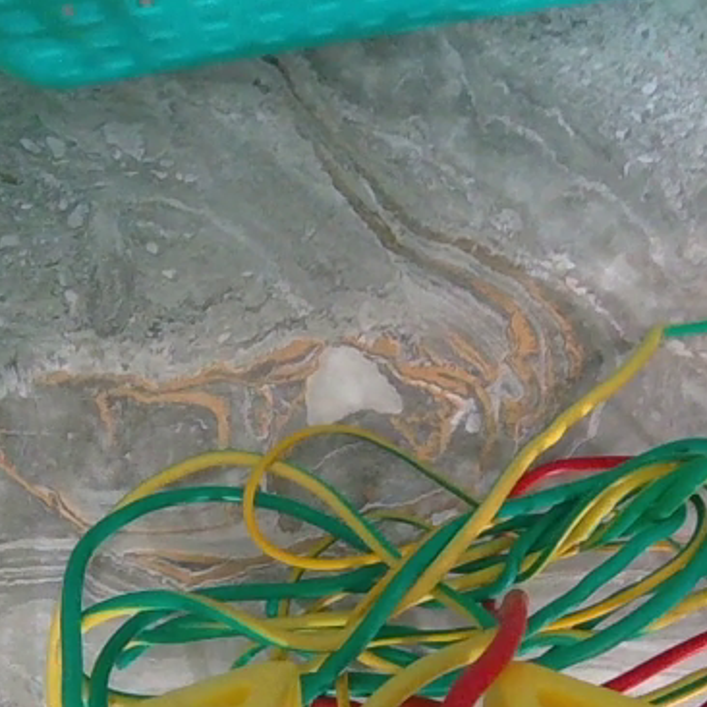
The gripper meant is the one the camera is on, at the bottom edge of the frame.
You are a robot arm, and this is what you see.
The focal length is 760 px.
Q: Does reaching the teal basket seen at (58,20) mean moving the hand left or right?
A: left
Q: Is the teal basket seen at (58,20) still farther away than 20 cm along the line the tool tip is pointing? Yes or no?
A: no
